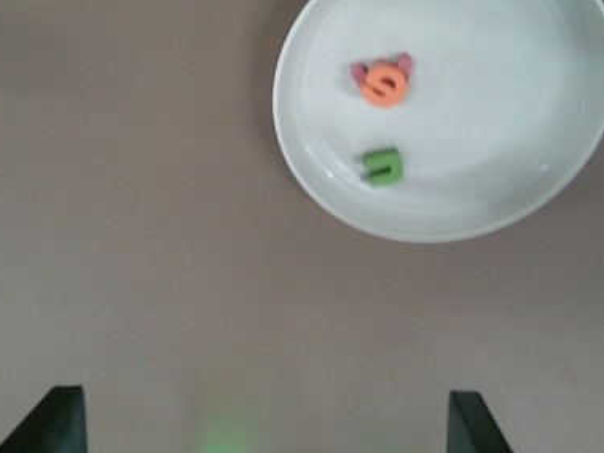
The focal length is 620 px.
For this image, determine the depth of the spot at pixel x=24, y=303.
Maybe 19.2 in.

For this image, determine the depth of the spot at pixel x=31, y=10.
Maybe 13.7 in.

For this image, determine the depth of the beige plate seen at x=517, y=34.
Maybe 13.6 in.

For this image, determine the depth of the spot at pixel x=572, y=24.
Maybe 13.2 in.

For this image, determine the depth of the spot at pixel x=445, y=96.
Maybe 14.6 in.

For this image, determine the depth of the spot at pixel x=397, y=334.
Maybe 19.8 in.

Looking from the camera, how much further away is the spot at pixel x=509, y=378 than the spot at pixel x=427, y=35?
By about 7.3 in.

I'd like to know the distance between the spot at pixel x=24, y=303 and the spot at pixel x=427, y=35.
Around 14.3 in.

